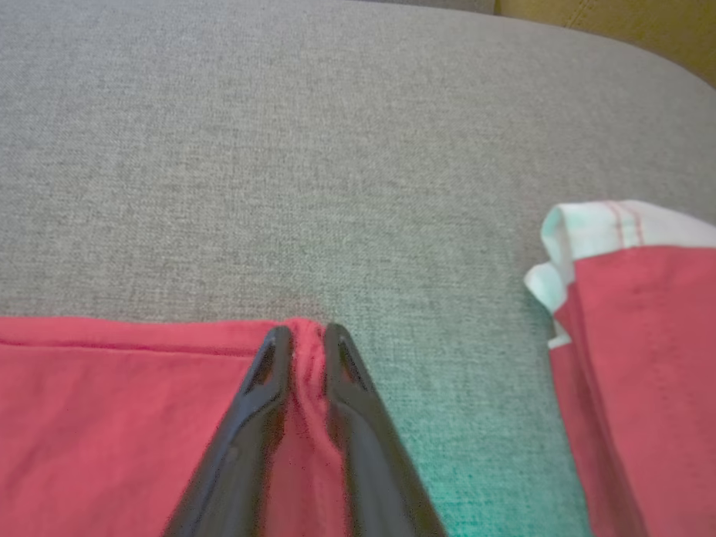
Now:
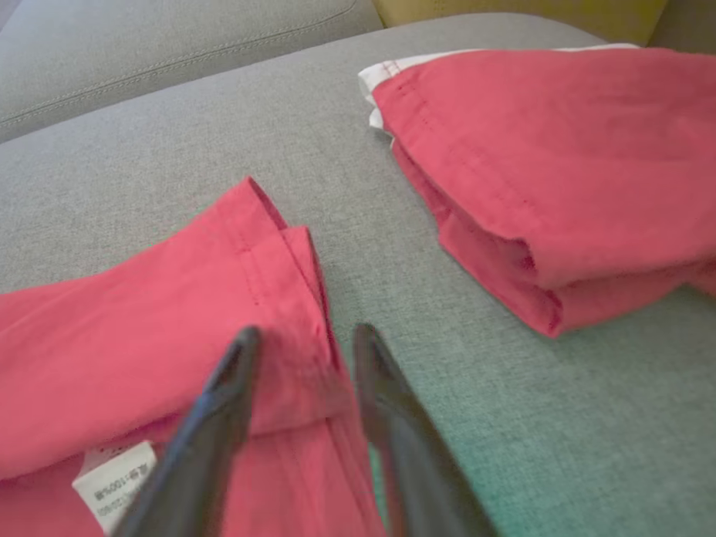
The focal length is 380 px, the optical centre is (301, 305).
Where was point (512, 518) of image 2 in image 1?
out of view
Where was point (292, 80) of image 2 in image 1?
[395, 89]
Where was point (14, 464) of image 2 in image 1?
out of view
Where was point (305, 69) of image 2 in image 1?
[419, 70]
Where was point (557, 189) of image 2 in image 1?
out of view
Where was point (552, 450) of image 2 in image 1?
out of view
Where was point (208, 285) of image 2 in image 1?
out of view
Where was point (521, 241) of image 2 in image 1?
out of view
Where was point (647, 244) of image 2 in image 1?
out of view
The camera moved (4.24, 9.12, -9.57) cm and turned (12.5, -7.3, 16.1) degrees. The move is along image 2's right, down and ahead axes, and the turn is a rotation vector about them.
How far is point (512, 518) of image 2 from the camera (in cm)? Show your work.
Same point in image 1: out of view, so can't triangulate
Depth by eye ≈ 10.7 cm
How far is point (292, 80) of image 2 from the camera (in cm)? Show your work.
Same point in image 1: (395, 89)
Lens distortion: small
Without the rotation = (395, 89) rotated by (-12.5, 7.3, -16.1) degrees = (387, 161)
Disparity in x = 387 − 292 = 95 px
Pixels from centre = 387 − 301 = 86 px
Depth = (focal length × move right − pixels from centre × move ahead) / disparity = (380 × 4.24 − 86 × (-9.57)) / 95 = (1611.2 − (-823.02)) / 95 = 2434.22 / 95 = 25.6 cm
